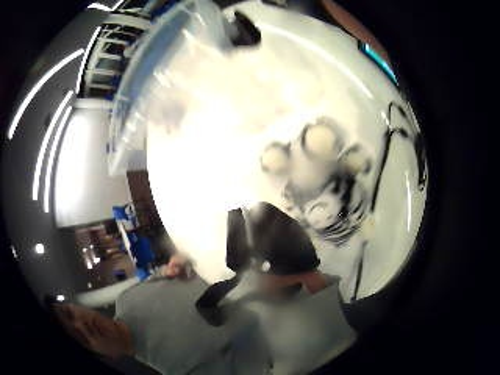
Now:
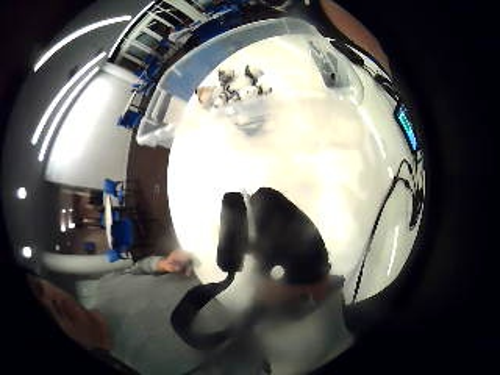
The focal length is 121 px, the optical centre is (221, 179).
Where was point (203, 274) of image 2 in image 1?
[202, 271]
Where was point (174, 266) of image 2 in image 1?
[174, 268]
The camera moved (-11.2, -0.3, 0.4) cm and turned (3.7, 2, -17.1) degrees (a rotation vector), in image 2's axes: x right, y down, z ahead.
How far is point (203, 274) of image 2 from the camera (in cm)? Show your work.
In image 1: (202, 271)
Lens distortion: too large to triangulate
Estimated depth: about 31.3 cm
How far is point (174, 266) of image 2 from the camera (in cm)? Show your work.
In image 1: (174, 268)
Lens distortion: too large to triangulate
Estimated depth: about 30.0 cm
